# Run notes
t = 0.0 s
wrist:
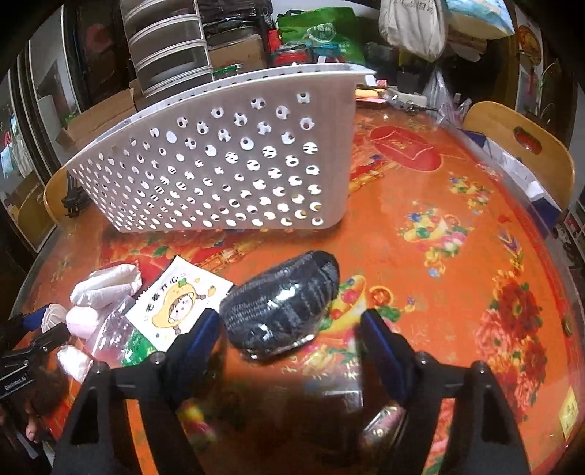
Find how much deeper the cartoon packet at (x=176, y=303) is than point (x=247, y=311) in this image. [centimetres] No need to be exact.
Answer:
3 centimetres
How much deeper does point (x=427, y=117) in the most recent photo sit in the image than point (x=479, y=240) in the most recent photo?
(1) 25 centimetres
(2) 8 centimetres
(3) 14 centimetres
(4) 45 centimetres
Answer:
1
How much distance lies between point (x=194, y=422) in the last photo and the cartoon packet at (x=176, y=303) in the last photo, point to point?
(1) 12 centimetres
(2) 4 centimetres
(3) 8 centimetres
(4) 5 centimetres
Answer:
3
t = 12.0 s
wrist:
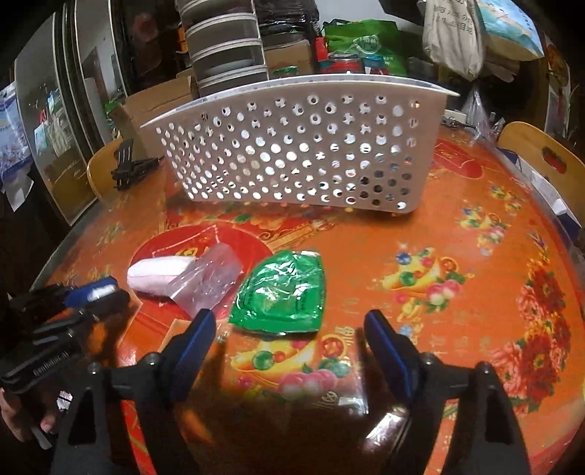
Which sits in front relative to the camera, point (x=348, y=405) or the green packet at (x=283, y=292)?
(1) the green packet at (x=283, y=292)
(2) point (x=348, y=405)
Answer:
2
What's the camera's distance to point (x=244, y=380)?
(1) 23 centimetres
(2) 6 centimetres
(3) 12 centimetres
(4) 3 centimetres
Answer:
3
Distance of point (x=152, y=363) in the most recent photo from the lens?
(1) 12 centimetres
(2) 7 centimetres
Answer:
2
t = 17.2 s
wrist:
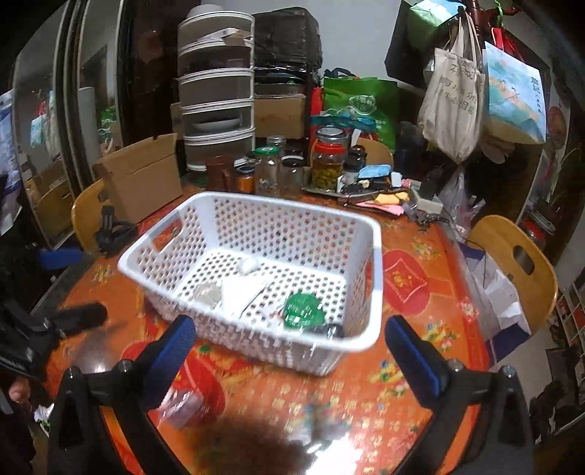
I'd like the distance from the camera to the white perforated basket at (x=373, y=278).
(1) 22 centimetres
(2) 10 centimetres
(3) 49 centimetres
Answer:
1
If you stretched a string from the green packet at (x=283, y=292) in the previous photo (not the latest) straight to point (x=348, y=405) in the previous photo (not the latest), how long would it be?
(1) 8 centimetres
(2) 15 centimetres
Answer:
1
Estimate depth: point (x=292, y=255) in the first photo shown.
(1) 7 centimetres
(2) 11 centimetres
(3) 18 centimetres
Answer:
3
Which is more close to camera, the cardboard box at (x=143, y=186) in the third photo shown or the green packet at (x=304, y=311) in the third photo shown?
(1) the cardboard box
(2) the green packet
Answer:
2
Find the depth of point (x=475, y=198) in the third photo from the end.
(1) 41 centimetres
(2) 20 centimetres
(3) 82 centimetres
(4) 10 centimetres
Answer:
2
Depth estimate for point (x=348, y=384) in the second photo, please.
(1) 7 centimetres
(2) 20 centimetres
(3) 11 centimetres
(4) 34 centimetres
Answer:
3
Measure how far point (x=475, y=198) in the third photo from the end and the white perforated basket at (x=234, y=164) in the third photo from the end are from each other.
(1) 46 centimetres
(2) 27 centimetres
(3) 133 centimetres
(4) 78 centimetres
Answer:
2
